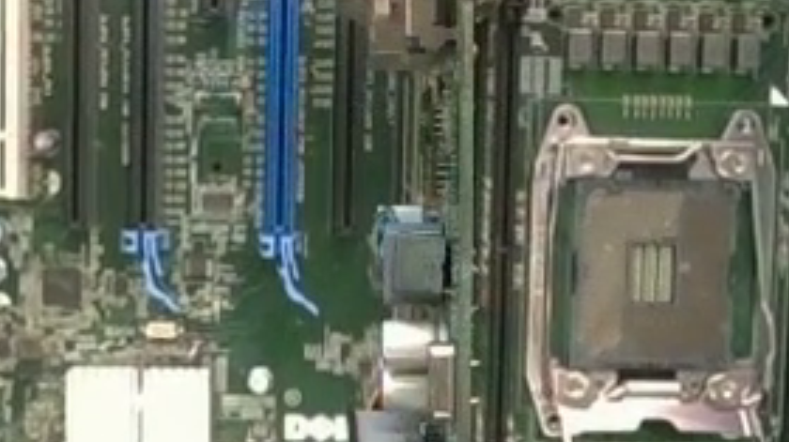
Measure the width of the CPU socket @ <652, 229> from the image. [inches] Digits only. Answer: 2.9
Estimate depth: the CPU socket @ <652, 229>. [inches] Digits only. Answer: 13.5
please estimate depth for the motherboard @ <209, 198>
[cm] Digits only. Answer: 33.9
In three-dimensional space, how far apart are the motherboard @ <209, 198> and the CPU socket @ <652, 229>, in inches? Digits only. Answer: 5.4
